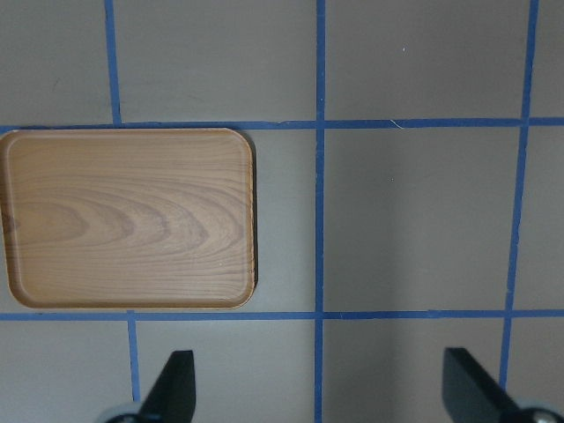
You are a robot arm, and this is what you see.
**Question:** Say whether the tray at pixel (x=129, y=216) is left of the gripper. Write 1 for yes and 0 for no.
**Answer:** 1

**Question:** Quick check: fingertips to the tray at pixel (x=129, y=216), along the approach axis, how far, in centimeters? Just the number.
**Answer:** 34.8

